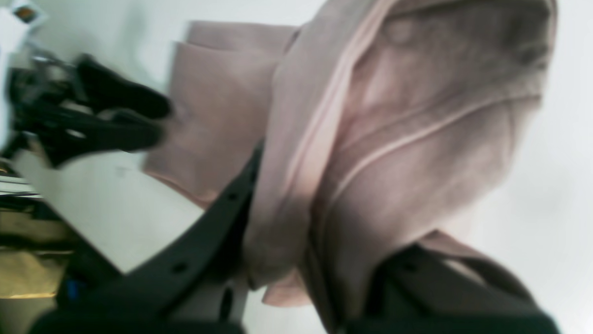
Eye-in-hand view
distance from camera to point 266,25? No need to be exact. Reply in plain English.
I'd estimate 29 cm.
Report the point-to-point distance between point 266,25 and point 180,124. No need to be exact. Reply in plain English.
Roughly 15 cm.
Checking: how far is point 170,135 from point 184,30? No need to be exact. Reply in plain English.
Approximately 13 cm.
Taking depth into account, what's the distance between point 204,73 and point 221,43? No need to be exact. Reply in plain English.
Just about 4 cm.
How far away from the viewer does point 221,43 sit? No need to be exact. Reply in plain English.
30 cm from the camera.
